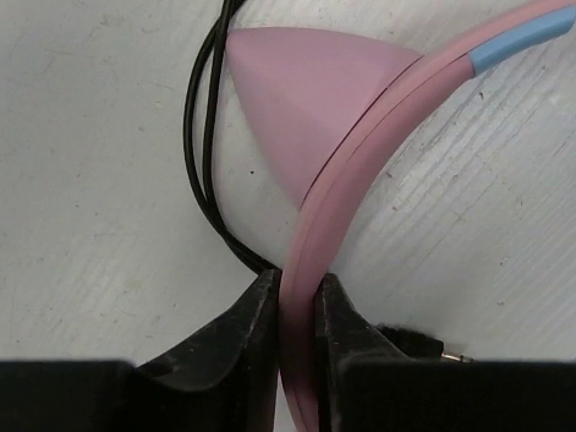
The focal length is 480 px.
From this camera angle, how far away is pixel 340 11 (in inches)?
5.03

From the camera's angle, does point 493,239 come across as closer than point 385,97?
No

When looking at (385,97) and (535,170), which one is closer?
(385,97)

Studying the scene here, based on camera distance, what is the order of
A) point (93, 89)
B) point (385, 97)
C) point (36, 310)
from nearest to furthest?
point (385, 97)
point (93, 89)
point (36, 310)

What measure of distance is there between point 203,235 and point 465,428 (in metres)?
0.123

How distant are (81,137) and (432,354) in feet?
0.415

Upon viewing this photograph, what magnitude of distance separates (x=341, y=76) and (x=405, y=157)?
0.111 feet

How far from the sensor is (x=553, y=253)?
0.145 m

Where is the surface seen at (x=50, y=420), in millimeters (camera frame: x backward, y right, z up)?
(-33, -16, -14)

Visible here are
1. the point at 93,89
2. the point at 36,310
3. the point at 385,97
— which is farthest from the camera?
the point at 36,310

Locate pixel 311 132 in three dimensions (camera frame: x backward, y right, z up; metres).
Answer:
(-0.118, 0.006, 0.020)

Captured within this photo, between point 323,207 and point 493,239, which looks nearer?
point 323,207

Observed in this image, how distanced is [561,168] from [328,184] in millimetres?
75

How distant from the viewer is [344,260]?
0.486 ft

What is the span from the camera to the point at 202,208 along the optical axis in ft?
0.468

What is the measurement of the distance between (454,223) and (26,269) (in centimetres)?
13.3

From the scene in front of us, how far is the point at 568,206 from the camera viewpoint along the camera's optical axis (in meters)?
0.141

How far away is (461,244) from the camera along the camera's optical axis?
145mm

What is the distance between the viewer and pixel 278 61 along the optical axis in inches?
4.83

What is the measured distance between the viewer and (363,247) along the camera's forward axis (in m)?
0.147

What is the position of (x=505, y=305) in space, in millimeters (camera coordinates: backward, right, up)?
(-151, 71, -29)

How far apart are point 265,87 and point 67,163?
0.208 ft

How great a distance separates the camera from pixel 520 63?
0.425 ft
